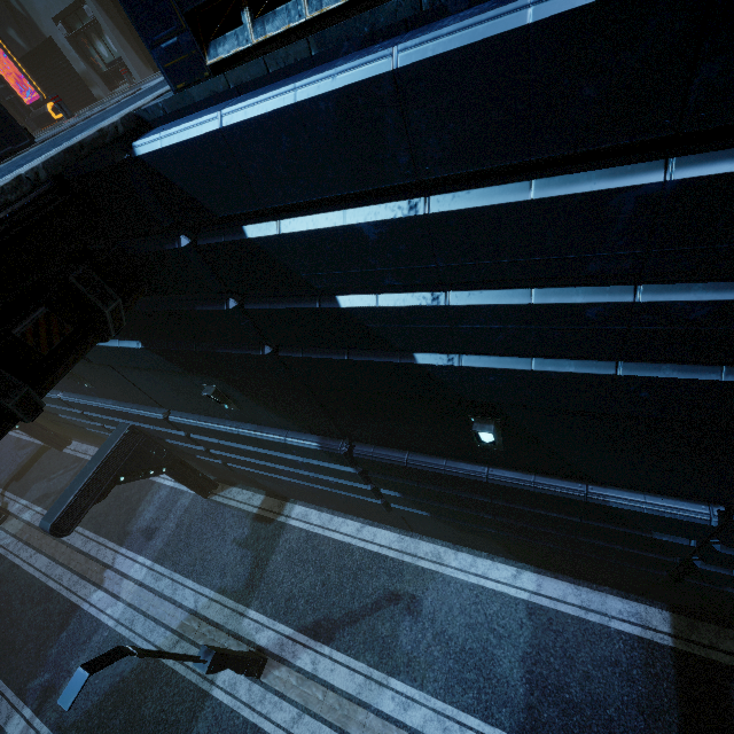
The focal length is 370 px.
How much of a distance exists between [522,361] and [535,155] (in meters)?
2.11

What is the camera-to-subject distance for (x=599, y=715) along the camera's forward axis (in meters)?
8.16

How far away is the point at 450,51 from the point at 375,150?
0.74 metres

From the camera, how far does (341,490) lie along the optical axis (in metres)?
10.0

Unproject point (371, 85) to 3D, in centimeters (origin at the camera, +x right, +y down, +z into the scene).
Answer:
(3, -179, 234)

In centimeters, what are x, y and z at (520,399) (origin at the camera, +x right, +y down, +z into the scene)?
(180, 38, 432)

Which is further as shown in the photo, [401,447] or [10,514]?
[10,514]

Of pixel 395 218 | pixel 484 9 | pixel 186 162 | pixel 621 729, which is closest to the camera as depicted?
pixel 484 9

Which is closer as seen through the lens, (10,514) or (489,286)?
(489,286)

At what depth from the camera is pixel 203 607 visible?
41.4 ft

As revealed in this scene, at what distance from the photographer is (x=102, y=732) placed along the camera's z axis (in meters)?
11.1

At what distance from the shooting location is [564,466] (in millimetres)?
5559

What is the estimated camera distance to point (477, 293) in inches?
134

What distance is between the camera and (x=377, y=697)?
31.4 feet

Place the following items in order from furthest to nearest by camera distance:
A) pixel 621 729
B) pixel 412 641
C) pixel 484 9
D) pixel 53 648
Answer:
pixel 53 648, pixel 412 641, pixel 621 729, pixel 484 9

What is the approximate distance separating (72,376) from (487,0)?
12795 millimetres

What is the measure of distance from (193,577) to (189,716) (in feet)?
12.8

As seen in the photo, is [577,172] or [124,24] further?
[124,24]

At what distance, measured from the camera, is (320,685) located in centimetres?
1012

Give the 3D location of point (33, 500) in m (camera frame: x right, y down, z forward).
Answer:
(-17.35, 6.96, 19.11)

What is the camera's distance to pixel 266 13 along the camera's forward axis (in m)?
2.74

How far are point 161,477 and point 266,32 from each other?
735 inches

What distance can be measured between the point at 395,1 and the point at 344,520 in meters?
13.2
